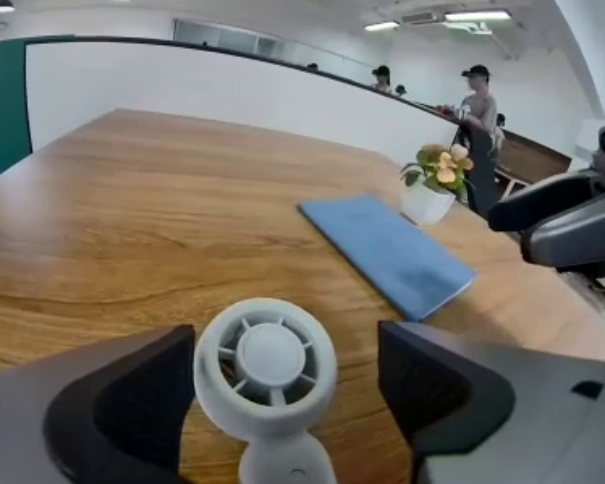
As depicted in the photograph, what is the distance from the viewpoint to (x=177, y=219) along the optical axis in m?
0.247

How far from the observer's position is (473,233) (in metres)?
0.466

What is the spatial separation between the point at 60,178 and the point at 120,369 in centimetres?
34.8

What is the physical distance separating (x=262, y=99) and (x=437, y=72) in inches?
211.11

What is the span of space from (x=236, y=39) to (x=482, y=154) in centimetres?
580.4

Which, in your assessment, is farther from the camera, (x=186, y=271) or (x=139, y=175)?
(x=139, y=175)

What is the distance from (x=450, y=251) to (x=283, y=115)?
0.687 m

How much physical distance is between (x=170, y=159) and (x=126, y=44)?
53.2 centimetres

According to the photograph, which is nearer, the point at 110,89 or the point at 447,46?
the point at 110,89

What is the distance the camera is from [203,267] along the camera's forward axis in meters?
0.205

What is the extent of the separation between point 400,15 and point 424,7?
685 mm

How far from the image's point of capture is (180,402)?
0.071m

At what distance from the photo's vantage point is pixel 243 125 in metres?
0.735

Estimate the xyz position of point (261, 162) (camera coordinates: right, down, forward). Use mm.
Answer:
(-83, -159, 468)

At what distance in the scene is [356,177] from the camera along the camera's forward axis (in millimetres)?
559

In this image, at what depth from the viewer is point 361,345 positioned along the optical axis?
0.609ft

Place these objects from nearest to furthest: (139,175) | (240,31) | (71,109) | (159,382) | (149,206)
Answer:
(159,382) → (149,206) → (139,175) → (71,109) → (240,31)

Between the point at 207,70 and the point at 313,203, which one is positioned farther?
the point at 207,70

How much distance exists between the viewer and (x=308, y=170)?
1.647 ft

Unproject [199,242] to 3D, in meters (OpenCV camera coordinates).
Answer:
(-0.101, 0.002, 0.229)

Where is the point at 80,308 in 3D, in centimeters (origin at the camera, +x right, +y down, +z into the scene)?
(-15.3, 5.2, 13.3)

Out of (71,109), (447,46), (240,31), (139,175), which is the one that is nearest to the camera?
(139,175)

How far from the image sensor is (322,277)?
9.42 inches
